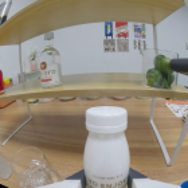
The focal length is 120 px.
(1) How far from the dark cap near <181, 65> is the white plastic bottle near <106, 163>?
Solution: 122 mm
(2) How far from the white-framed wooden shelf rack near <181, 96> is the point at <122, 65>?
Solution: 1869 mm
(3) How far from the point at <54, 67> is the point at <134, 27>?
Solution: 1990 mm
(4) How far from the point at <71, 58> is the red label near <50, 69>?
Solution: 1969 mm
